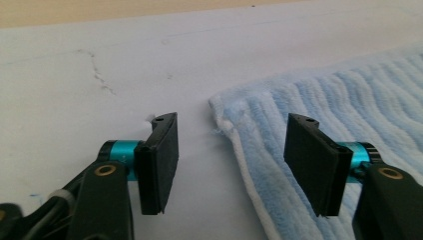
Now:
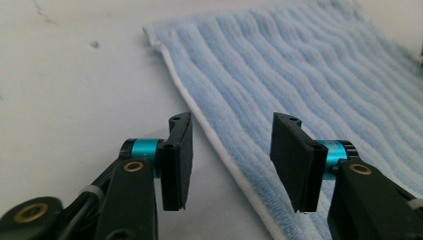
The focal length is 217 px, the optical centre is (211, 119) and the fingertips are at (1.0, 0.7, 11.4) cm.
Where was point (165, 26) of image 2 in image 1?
[234, 96]
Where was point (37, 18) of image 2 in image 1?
[92, 83]
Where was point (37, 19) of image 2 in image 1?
[92, 85]
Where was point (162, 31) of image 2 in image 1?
[231, 104]
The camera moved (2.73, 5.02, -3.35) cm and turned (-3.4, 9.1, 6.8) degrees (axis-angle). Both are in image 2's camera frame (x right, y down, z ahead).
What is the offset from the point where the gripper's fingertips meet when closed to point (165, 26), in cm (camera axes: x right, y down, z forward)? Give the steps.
In image 1: (234, 96)
Lens distortion: small
Without the rotation = (234, 96) rotated by (3.4, -9.1, -6.8) degrees = (196, 82)
Shift in y = 82 − 26 = 56 px
Pixels from centre = 82 − 119 = -37 px
Depth = (focal length × move down − pixels from centre × move ahead) ÷ shift = (217 × 5.02 − (-37) × (-3.35)) ÷ 56 = (1089.34 − 123.95) ÷ 56 = 965.39 ÷ 56 = 17.2 cm
Right of the camera = (x − centre x) × depth ÷ focal length = (165 − 211) × 17.2 ÷ 217 = -3.6 cm
Down from the camera = (y − centre y) × depth ÷ focal length = (26 − 119) × 17.2 ÷ 217 = -7.4 cm
From the fingertips = (right, down, depth) − fingertips = (-3.6, -7.4, 17.2) − (1.0, 0.7, 11.4) = (-4.6, -8.1, 5.8) cm
Between the fingers? no
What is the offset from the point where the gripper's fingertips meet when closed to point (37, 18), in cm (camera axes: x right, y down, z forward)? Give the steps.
In image 1: (92, 83)
Lens distortion: small
Without the rotation = (92, 83) rotated by (3.4, -9.1, -6.8) degrees = (36, 83)
Shift in y = 83 − 18 = 65 px
Pixels from centre = 83 − 119 = -36 px
Depth = (focal length × move down − pixels from centre × move ahead) ÷ shift = (217 × 5.02 − (-36) × (-3.35)) ÷ 65 = (1089.34 − 120.6) ÷ 65 = 968.74 ÷ 65 = 14.9 cm
Right of the camera ≈ -12.1 cm
Down from the camera ≈ -7.0 cm
From the fingertips = (right, down, depth) − fingertips = (-12.1, -7.0, 14.9) − (1.0, 0.7, 11.4) = (-13.1, -7.7, 3.5) cm
Between the fingers? no
